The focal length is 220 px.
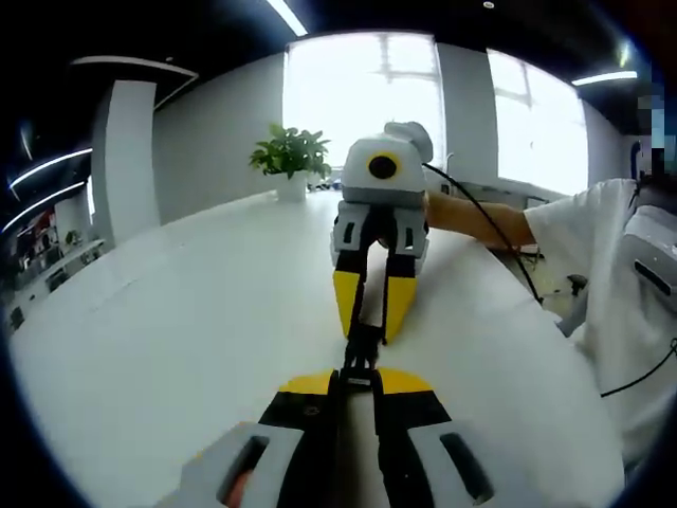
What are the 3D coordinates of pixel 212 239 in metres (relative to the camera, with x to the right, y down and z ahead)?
(-0.297, -0.059, 0.421)

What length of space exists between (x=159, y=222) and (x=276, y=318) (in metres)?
3.87

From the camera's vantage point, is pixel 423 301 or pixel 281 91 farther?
pixel 281 91

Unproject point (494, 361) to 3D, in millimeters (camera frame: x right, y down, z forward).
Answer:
(102, 66, 123)

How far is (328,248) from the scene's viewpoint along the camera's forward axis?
0.34m

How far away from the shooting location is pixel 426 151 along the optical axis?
0.18 metres

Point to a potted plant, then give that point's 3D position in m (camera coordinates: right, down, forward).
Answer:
[288, 159], at (-0.253, -0.448, 0.837)

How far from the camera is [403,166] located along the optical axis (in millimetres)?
172

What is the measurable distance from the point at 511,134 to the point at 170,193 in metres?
4.49

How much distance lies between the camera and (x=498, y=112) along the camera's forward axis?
5.265ft

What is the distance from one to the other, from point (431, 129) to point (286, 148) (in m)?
1.83

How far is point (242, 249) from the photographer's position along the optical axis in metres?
0.35

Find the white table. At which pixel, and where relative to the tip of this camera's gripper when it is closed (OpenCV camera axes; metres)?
[190, 318], offset (-0.152, 0.000, 0.051)

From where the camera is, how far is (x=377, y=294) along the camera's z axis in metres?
0.22

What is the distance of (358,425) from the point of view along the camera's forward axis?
9.5 centimetres

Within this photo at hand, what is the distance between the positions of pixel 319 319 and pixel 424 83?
266.4 cm

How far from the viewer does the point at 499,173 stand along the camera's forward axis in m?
1.91

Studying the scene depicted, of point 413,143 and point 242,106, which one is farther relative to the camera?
point 242,106

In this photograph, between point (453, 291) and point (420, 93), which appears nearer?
point (453, 291)
